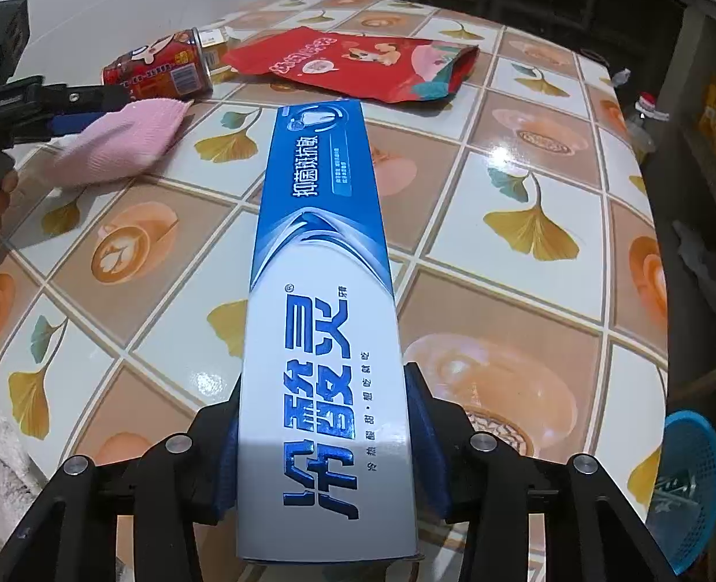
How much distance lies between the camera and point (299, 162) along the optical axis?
0.149m

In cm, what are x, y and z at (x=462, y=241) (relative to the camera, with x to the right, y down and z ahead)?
(5.2, -2.4, 17.1)

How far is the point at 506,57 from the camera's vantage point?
1.000 feet

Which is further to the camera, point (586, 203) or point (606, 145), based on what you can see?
point (606, 145)

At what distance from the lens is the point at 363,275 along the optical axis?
0.386 ft

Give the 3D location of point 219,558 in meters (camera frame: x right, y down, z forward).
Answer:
(-0.050, 0.101, 0.098)

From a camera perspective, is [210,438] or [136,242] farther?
[136,242]

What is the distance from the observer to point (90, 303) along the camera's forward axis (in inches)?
6.22

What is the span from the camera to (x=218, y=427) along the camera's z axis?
8.3 centimetres

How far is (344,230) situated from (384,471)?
8.2cm

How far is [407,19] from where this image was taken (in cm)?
37.1

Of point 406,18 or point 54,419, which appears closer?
point 54,419

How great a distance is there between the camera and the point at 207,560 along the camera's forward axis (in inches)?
3.84

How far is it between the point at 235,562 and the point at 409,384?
0.094 m

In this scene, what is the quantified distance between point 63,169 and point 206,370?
20.8 cm

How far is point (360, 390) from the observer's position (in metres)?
0.097

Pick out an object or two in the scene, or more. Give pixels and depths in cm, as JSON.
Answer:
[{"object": "blue-and-white toothpaste box", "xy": [322, 326], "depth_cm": 10.7}]

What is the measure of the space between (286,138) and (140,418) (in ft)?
0.481
